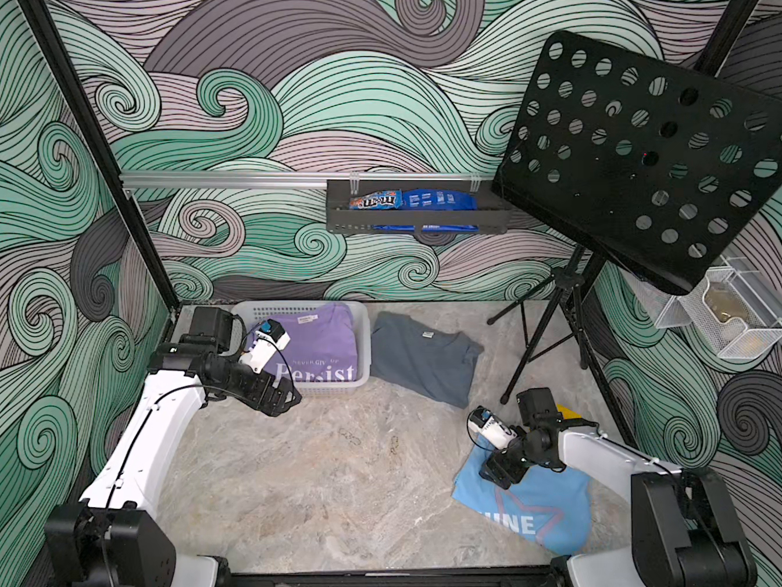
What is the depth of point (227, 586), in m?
0.664
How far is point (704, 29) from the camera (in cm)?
77.5
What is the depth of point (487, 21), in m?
0.762
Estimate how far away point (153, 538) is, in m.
0.417
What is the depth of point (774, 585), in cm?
68.5
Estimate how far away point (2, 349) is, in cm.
67.0
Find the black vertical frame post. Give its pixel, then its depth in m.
(59, 49), 0.767 m
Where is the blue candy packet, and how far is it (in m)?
(429, 199), 0.937 m
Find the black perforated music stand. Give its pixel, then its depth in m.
(628, 155), 0.664 m
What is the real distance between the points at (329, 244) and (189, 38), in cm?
52.3
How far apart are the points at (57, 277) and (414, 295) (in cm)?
87.0
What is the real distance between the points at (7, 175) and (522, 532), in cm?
110.0
